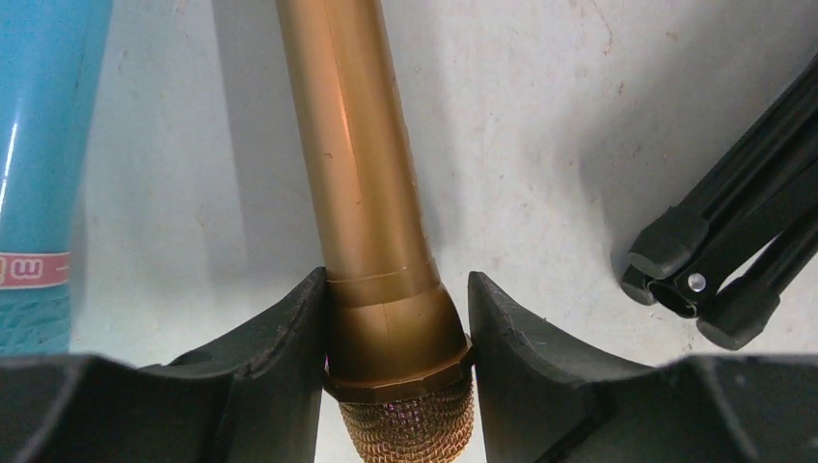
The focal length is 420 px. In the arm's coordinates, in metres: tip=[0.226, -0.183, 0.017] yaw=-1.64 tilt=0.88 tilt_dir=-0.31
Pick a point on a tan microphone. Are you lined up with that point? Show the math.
Tan microphone: at (398, 344)
Going straight down, the gripper lands at: (406, 282)
Offset right in the image ≈ -0.010 m
Offset up in the image ≈ -0.014 m
Image right, in the arm's axes = (cos(yaw), sin(yaw)) = (cos(-1.64), sin(-1.64)) = (-0.069, -0.998)
Image up, in the arm's axes = (-sin(yaw), cos(yaw)) = (0.998, -0.069)
Move = offset right × image right + offset up × image up = -0.010 × (-0.069, -0.998) + (-0.014) × (0.998, -0.069) = (-0.013, 0.011) m
Target = tip + move = (0.226, -0.183) + (-0.013, 0.011) = (0.213, -0.172) m
Length of the move = √((-0.013)² + 0.011²) = 0.017 m
Lined up (within 0.02 m)? 0.017 < 0.02, so yes
